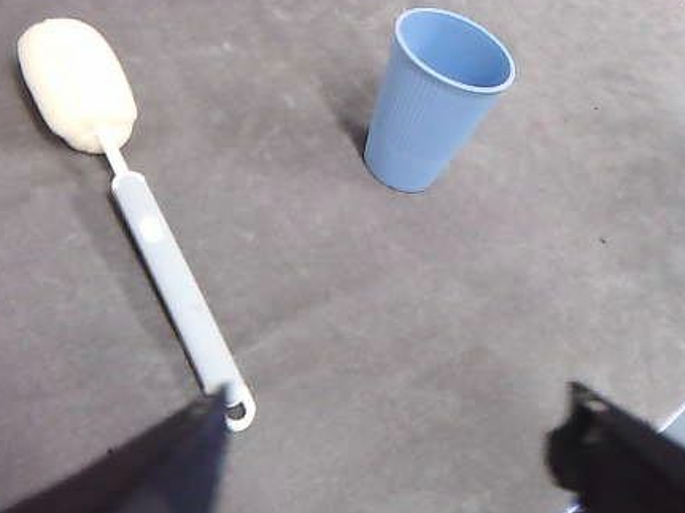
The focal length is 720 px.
Q: How far forward along the approach axis does the grey handle sit relative to the gripper's fingertips?
A: 22 cm
Q: Looking at the wrist camera feed, what's the up/down separation between the blue ribbed cup and the gripper's pointing line?
A: up by 2 cm
Q: which way to nudge the arm for the blue ribbed cup, left or right
A: right
Q: To center the gripper on the grey handle, go left or right?
A: left
